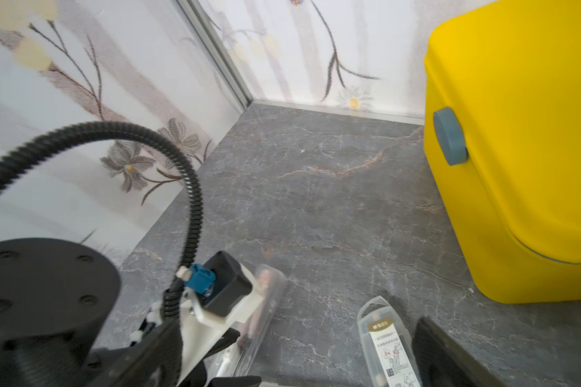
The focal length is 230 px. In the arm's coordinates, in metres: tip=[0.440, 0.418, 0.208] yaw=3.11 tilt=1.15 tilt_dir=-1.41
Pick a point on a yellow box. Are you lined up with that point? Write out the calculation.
Yellow box: pixel (522, 61)
Where the gripper would land if lowered vertically: (367, 370)
Offset right in the image ≈ 0.163 m
Offset up in the image ≈ 0.163 m
Image right, in the arm's axes = (cos(yaw), sin(yaw)) = (cos(3.11), sin(3.11)) = (-1.000, 0.032)
Image up, in the arm's axes = (-sin(yaw), cos(yaw)) = (-0.032, -1.000)
Move = offset right × image right + offset up × image up = 0.163 × (-1.000, 0.032) + 0.163 × (-0.032, -1.000) = (-0.168, -0.158) m
New position = tip + move = (0.440, 0.418) + (-0.168, -0.158) = (0.272, 0.260) m
Distance to move = √((-0.168)² + (-0.158)²) = 0.231 m
Lined up (within 0.02 m)? 0.231 ≥ 0.02, so no
